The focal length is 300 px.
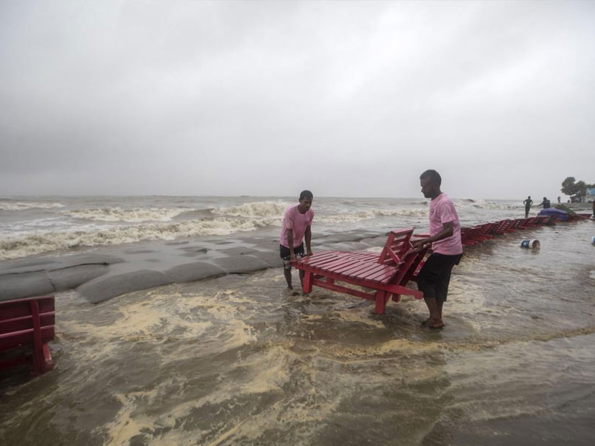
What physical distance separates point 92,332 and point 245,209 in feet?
77.6

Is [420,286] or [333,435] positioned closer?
[333,435]

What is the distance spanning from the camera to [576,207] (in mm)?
43943

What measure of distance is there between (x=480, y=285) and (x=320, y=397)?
15.8 ft

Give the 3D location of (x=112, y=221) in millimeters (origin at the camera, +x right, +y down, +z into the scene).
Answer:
(-11575, -55, 18231)

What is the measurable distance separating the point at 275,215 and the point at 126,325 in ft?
70.6

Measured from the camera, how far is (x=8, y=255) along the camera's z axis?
8.17 metres

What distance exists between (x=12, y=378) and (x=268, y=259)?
541 cm

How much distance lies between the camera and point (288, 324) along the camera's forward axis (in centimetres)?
406

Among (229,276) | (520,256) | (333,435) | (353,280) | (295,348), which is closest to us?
(333,435)

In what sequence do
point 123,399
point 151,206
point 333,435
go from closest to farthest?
point 333,435 < point 123,399 < point 151,206

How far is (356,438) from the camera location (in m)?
2.10

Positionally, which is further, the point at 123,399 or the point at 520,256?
the point at 520,256

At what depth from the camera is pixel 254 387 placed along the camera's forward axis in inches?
104

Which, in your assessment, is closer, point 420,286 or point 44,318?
point 44,318

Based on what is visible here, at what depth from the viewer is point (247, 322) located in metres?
4.16

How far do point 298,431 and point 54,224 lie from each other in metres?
18.8

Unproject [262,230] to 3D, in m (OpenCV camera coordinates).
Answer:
(-1.76, 0.41, 14.88)

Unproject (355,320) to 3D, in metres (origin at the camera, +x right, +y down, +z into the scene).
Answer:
(0.82, 1.40, 4.28)

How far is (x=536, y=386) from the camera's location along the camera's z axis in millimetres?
2725

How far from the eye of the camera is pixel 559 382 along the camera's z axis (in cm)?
278

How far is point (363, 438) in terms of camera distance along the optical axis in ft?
6.87

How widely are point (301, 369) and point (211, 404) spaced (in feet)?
2.97
